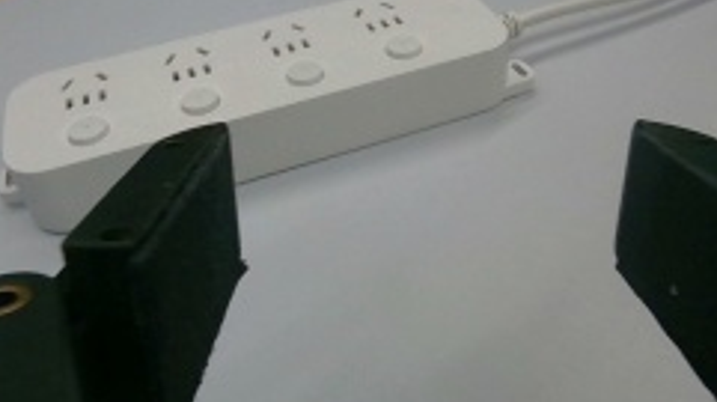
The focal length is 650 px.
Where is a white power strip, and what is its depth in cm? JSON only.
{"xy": [337, 75], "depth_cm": 25.3}
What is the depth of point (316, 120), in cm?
24.9
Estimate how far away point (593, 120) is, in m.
0.270
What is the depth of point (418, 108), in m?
0.263
